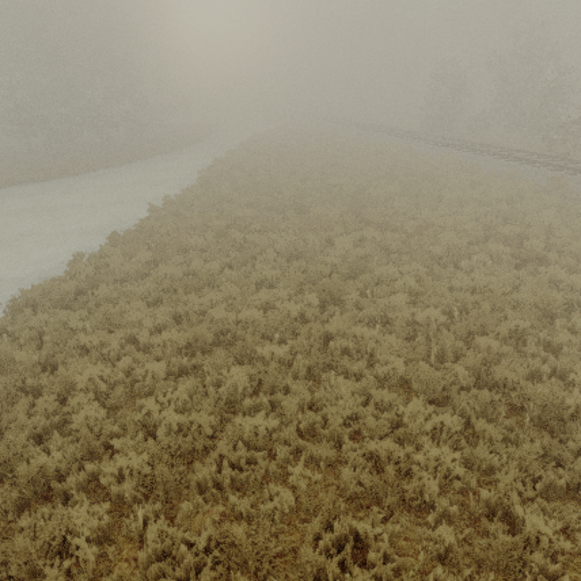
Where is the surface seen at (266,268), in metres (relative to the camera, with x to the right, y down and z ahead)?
(-0.69, -0.62, 12.08)

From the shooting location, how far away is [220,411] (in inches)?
281

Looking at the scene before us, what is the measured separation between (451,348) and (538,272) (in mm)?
5220

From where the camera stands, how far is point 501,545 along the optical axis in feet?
17.1

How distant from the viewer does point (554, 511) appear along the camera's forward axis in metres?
5.66

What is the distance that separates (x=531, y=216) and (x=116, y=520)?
611 inches

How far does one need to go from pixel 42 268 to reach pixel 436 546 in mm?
14790

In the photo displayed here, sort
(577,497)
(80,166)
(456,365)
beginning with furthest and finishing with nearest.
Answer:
(80,166)
(456,365)
(577,497)

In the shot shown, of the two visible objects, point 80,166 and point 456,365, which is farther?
point 80,166

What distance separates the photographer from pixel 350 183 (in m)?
20.7

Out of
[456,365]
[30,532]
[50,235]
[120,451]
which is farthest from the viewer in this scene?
[50,235]

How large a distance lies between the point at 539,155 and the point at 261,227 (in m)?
17.2

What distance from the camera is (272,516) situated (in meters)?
5.47

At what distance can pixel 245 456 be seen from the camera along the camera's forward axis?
20.3ft

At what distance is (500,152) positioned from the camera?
24530 mm

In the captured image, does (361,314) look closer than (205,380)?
No

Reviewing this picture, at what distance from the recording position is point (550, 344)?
29.0ft

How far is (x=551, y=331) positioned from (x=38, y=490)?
9775 mm

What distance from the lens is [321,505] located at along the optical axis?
531 cm

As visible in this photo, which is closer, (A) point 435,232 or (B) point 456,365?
(B) point 456,365

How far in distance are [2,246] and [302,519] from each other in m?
18.0
